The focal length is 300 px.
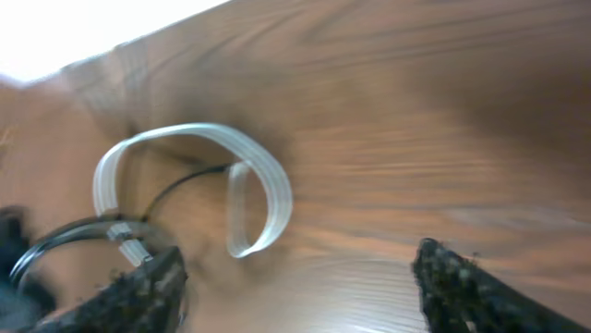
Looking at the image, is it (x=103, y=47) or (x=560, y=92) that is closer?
(x=560, y=92)

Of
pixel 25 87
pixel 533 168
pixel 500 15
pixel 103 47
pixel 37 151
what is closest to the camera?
pixel 533 168

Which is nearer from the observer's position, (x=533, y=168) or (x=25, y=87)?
(x=533, y=168)

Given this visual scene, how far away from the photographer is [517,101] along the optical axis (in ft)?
0.77

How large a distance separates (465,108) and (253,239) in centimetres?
24.3

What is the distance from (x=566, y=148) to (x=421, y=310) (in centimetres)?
21.4

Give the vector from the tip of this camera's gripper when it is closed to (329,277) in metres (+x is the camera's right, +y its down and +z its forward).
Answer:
(0.034, 0.070, 0.183)

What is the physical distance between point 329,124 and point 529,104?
16.9cm

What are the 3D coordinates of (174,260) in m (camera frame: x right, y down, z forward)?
(-0.036, 0.029, 0.090)

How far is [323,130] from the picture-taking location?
318 millimetres

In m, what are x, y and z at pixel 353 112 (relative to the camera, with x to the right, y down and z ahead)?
(0.062, -0.054, 0.305)

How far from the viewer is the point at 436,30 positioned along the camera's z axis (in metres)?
0.28

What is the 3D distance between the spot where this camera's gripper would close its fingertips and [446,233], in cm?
19.0

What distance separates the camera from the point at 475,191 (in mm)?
235

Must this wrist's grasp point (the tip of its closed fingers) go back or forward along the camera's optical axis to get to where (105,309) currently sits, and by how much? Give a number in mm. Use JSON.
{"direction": "back", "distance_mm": 32}

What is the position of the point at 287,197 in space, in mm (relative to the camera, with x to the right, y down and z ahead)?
(-5, 35, 321)

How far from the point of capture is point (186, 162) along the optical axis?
41.8 cm

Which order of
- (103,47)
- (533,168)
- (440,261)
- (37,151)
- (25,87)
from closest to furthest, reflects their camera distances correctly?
1. (440,261)
2. (533,168)
3. (103,47)
4. (37,151)
5. (25,87)

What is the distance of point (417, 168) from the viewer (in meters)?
0.26

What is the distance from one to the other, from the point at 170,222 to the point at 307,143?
0.22 m

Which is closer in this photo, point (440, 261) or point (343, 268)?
point (440, 261)

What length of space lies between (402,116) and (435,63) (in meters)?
0.06

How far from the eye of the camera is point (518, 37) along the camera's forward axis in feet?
0.80

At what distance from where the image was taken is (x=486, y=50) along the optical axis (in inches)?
10.01

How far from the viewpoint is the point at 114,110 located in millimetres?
553

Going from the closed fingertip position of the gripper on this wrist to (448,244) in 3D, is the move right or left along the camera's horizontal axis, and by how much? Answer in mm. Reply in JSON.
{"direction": "right", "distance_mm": 123}

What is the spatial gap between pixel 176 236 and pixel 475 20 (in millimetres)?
406
